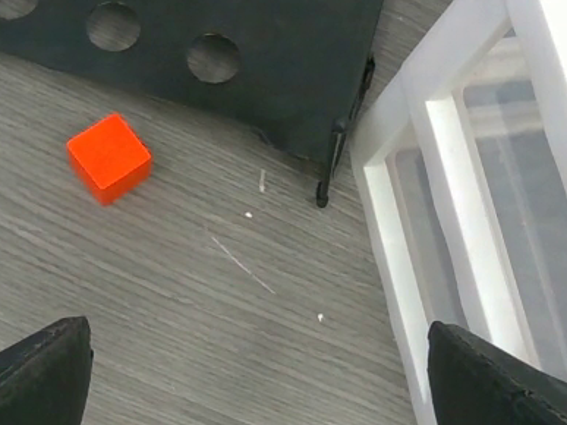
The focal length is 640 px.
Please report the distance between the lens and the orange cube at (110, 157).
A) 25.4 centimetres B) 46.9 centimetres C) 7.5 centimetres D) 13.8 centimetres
A) 25.4 centimetres

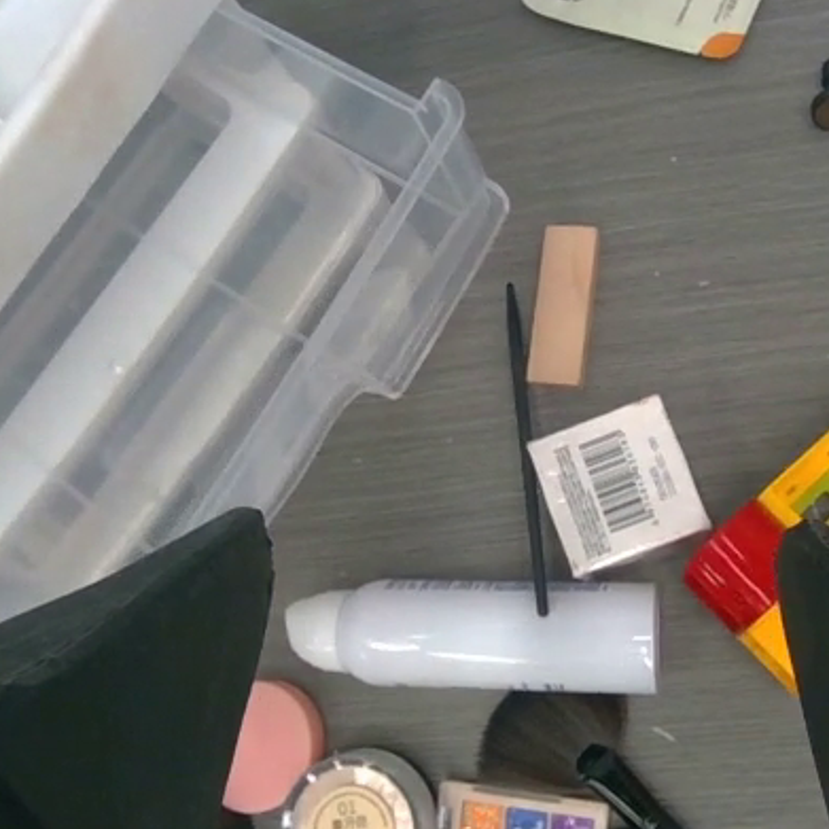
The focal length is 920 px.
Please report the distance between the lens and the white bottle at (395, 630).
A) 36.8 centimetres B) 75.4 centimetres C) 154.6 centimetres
A) 36.8 centimetres

